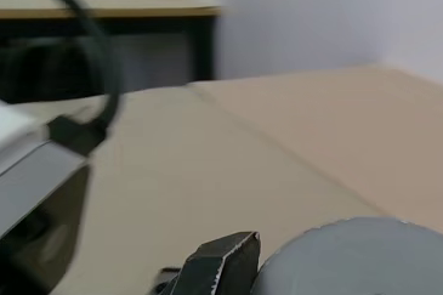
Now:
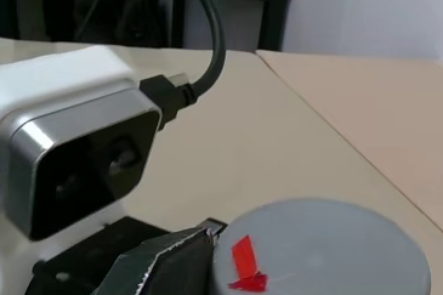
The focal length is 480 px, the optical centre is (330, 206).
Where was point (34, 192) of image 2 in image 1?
moved
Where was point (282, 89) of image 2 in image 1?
[223, 119]
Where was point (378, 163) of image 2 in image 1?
[341, 180]
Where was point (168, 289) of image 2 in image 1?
on the gripper
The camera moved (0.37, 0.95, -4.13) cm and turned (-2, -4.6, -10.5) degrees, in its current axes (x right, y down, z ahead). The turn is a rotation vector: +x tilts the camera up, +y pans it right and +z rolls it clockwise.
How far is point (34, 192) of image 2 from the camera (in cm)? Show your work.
Match in image 1: it moved, so can't triangulate
Depth by eye ≈ 12.0 cm
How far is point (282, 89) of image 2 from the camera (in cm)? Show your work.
Match in image 1: (223, 119)
Lens distortion: small
Corrected for the turn = (223, 119) rotated by (2, 4.6, 10.5) degrees = (281, 88)
Parallax in x = 281 - 282 = -1 px, too small to triangulate
Depth by eye ≈ 62.6 cm
